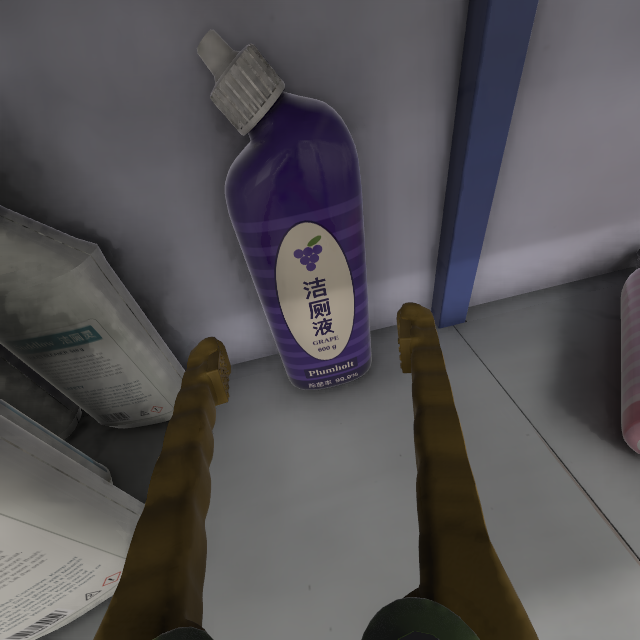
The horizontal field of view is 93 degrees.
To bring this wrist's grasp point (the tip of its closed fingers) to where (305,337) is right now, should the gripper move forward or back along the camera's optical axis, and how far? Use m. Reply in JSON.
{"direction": "forward", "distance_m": 0.060}

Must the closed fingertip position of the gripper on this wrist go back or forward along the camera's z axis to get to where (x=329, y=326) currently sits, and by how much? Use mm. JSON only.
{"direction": "forward", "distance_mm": 56}

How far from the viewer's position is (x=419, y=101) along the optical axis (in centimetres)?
20.0

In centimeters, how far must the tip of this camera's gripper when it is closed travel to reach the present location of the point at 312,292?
4.5

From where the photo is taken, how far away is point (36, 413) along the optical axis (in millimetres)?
257

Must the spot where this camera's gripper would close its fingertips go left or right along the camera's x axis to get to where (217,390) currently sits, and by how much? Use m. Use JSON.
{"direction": "left", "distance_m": 0.043}

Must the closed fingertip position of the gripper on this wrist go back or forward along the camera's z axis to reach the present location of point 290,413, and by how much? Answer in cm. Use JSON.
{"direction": "forward", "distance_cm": 9.7}

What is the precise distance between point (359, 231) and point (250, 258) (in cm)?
7.2

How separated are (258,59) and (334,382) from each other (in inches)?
9.00

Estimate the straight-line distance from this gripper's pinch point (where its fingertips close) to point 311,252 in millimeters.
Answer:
55

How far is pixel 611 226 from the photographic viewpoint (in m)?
0.30

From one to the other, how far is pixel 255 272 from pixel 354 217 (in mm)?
73

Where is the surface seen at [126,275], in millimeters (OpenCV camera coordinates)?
(-155, -36, 240)

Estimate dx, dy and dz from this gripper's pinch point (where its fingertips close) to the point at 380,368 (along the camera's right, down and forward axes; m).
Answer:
(0.064, 0.036, 0.119)

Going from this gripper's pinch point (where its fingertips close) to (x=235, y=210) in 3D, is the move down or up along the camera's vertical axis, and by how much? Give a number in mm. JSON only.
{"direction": "up", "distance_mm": 73}

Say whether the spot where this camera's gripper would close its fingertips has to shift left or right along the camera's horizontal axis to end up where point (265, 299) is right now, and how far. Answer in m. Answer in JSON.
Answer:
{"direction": "left", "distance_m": 0.034}

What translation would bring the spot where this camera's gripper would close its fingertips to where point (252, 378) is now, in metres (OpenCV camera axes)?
(-0.065, 0.049, 0.134)

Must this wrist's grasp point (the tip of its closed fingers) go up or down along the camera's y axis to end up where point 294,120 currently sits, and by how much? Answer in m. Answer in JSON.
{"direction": "up", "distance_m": 0.110}

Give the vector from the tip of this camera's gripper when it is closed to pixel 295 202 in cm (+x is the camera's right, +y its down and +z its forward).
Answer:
(-0.9, -7.6, -0.8)

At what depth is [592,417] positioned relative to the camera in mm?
228
